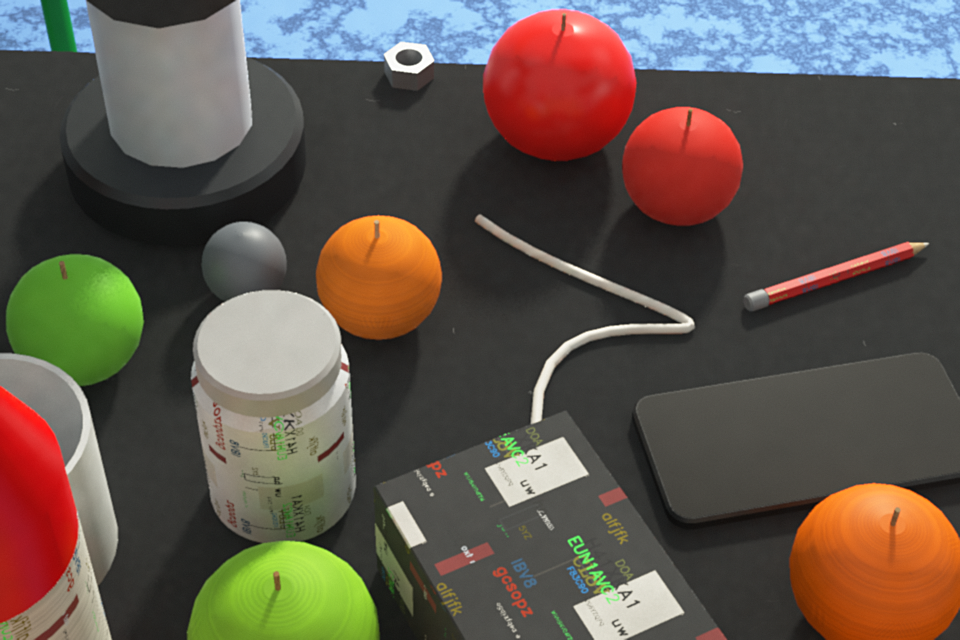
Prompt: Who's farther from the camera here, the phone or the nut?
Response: The nut.

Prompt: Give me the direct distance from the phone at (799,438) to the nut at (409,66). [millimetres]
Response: Approx. 329 mm.

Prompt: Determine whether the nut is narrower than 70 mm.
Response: Yes.

